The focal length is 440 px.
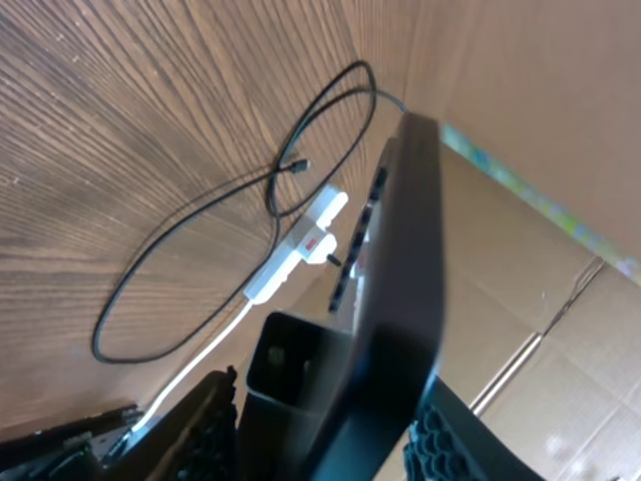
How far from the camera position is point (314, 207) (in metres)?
0.610

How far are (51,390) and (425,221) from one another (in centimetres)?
43.6

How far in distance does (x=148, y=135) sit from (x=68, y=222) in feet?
0.240

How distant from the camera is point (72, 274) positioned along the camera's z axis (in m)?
0.299

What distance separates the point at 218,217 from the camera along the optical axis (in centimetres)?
41.6

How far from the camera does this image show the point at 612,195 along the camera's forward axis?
2.561 feet

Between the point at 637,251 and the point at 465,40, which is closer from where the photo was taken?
the point at 465,40

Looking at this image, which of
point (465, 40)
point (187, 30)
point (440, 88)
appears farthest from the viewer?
point (440, 88)

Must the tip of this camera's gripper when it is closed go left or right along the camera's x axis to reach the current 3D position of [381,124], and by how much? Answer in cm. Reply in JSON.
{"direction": "right", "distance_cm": 8.9}

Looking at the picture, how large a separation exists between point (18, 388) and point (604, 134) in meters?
0.806

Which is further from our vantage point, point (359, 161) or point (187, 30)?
point (359, 161)

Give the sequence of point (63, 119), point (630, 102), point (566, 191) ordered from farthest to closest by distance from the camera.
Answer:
point (566, 191), point (630, 102), point (63, 119)

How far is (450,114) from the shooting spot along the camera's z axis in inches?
36.26

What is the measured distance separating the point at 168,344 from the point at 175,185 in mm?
287

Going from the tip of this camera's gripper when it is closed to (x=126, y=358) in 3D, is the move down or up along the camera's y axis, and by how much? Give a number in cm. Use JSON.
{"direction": "down", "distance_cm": 9.6}

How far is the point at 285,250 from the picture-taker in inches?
24.43

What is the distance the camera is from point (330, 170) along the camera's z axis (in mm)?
583

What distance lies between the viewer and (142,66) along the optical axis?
0.229 metres

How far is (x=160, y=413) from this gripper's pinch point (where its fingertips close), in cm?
73.4

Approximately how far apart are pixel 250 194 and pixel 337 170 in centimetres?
19.7

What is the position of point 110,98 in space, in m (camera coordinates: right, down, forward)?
(-0.112, -0.076, 0.226)

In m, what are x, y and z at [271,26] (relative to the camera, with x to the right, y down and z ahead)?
(-0.033, -0.145, 0.291)

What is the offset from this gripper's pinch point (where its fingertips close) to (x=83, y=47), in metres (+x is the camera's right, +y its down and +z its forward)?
(-0.106, -0.123, 0.101)

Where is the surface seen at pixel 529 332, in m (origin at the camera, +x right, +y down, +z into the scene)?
(0.446, 0.196, 0.936)

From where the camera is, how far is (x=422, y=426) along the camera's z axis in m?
0.076

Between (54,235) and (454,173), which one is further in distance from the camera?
(454,173)

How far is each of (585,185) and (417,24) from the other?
1.713 ft
